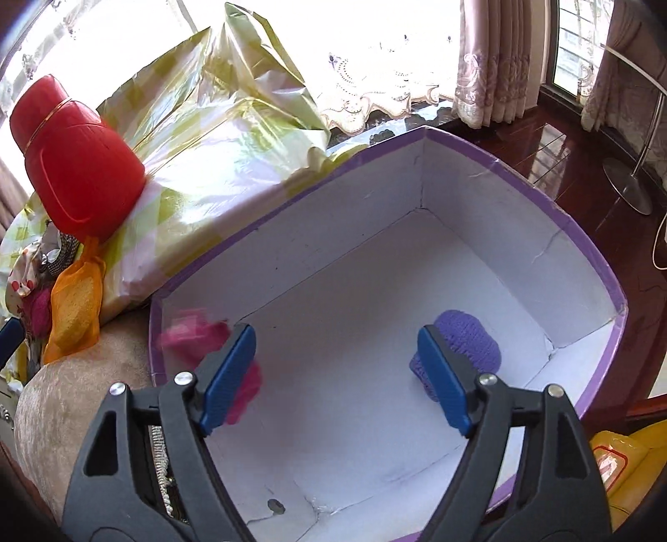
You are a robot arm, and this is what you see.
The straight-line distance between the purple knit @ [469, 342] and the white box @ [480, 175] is 14.2 centimeters.
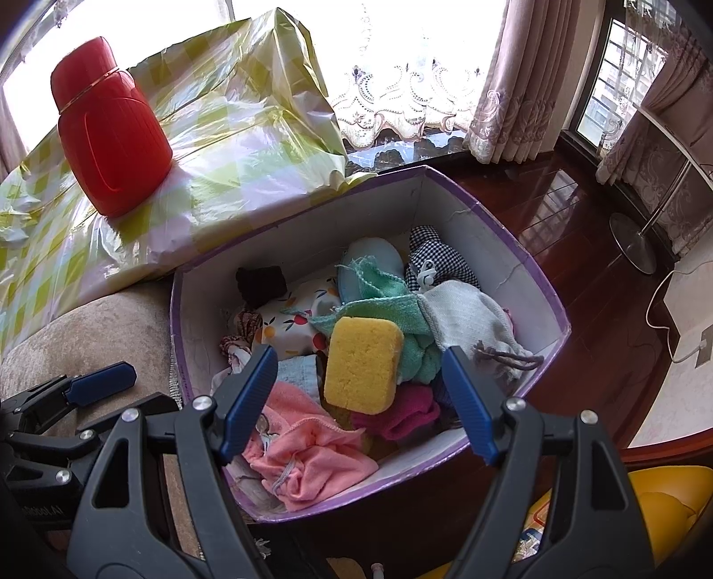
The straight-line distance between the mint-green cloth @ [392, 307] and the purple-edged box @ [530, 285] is 14.7 centimeters.
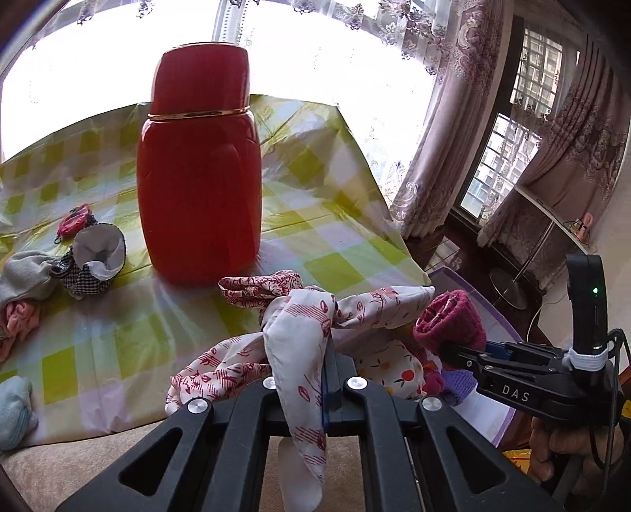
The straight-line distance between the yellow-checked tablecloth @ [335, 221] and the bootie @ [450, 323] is 24.5 centimeters.
